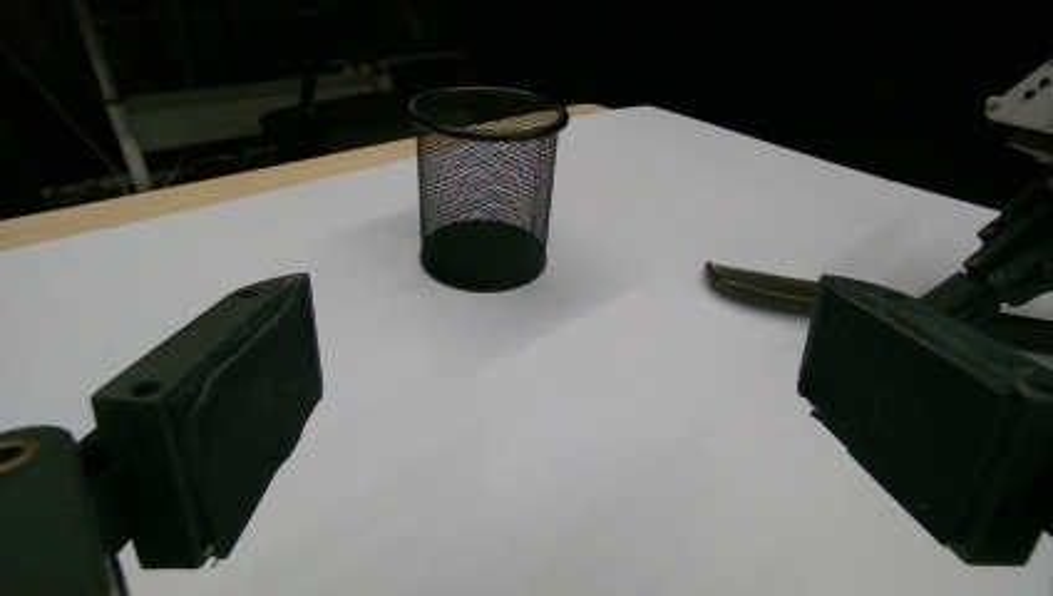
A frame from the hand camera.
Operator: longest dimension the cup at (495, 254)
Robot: approximately 12.9 cm
